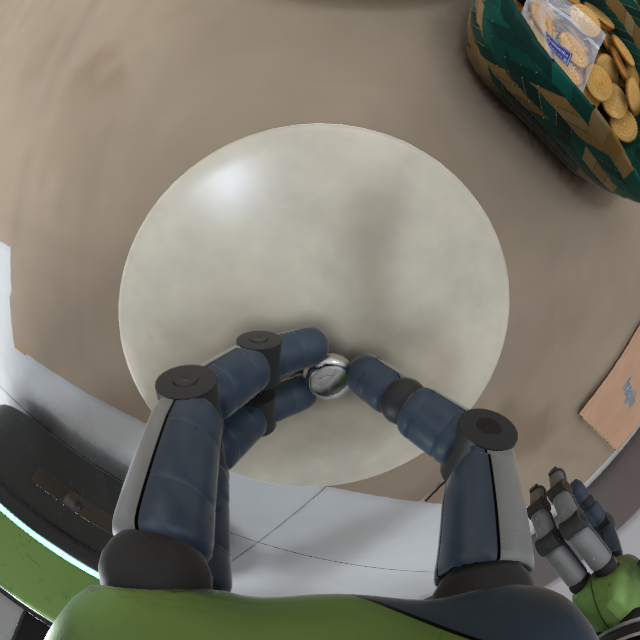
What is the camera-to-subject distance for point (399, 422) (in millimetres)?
94

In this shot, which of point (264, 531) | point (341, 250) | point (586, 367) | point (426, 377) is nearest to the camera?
point (341, 250)

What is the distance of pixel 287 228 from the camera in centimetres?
10.9

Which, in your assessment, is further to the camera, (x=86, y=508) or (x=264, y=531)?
(x=264, y=531)

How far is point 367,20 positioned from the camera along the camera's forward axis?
160 millimetres

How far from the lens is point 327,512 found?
1.189ft

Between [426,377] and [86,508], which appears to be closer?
[426,377]

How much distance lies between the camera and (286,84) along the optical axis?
18.3 centimetres

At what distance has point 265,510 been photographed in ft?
1.176

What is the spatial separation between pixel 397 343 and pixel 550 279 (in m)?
0.241

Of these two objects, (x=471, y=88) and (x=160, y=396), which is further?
(x=471, y=88)

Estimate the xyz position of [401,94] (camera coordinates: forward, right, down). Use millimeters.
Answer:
(188, 66, -182)

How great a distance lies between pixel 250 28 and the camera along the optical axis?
0.160 metres

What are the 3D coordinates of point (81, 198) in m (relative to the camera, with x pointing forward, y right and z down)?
(0.204, -0.226, -0.115)

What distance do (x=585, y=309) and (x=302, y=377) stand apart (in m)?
0.355

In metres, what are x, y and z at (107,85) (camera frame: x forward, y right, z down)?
(0.166, -0.197, -0.217)

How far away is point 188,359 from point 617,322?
0.494m

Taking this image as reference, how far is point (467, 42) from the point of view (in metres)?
0.154

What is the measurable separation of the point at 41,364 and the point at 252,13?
1.502ft

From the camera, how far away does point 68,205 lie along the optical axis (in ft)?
0.670

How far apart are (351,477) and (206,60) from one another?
1.101 ft

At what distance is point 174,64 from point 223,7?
0.070 metres

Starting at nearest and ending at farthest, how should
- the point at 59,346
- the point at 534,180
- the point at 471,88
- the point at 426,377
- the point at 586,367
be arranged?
the point at 426,377
the point at 471,88
the point at 534,180
the point at 59,346
the point at 586,367
